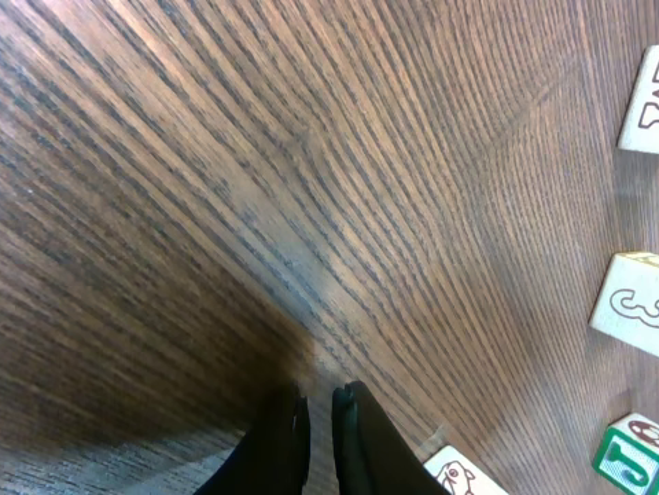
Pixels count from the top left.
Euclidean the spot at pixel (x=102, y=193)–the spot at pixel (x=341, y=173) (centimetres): 4.2
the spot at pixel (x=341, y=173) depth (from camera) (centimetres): 8.5
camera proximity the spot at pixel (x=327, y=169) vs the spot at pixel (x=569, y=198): spot at pixel (x=327, y=169)
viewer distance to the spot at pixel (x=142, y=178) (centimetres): 6.5
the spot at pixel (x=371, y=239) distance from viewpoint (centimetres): 9.5
